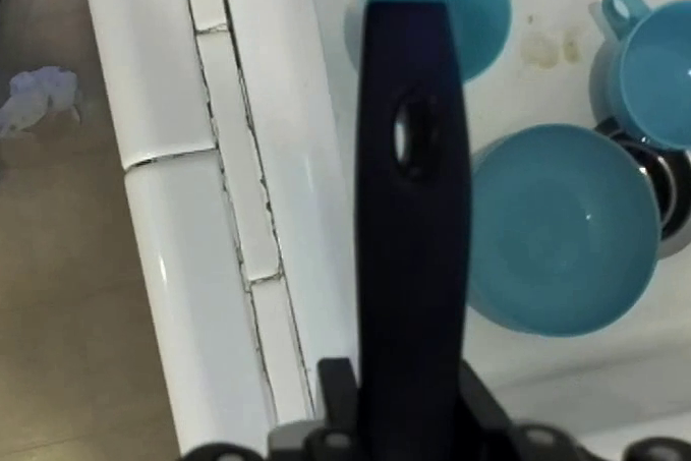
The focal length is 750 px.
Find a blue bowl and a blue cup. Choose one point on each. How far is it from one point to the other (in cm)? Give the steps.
Blue bowl: pixel (565, 206), depth: about 53.4 cm
Blue cup: pixel (687, 66), depth: about 53.1 cm
Gap in the image plane: about 13.1 cm
Depth gap = 53.4 - 53.1 = 0.3 cm
Total distance = sqrt(gap in the image plane^2 + depth gap^2) = sqrt(13.1^2 + 0.3^2) = 13.1 cm
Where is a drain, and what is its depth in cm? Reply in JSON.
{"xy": [678, 170], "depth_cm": 54.6}
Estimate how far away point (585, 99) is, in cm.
55.4
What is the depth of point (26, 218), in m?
1.245
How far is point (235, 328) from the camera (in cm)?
32.6
